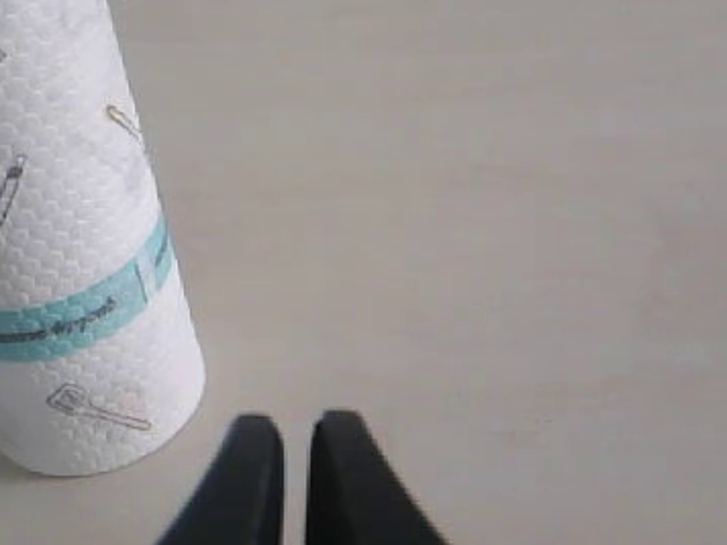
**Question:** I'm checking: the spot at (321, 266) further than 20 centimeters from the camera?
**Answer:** Yes.

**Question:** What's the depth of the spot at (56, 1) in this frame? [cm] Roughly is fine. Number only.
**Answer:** 25

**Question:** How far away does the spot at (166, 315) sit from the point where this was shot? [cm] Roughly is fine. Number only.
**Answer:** 33

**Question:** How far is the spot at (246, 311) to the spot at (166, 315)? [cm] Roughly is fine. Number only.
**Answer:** 8

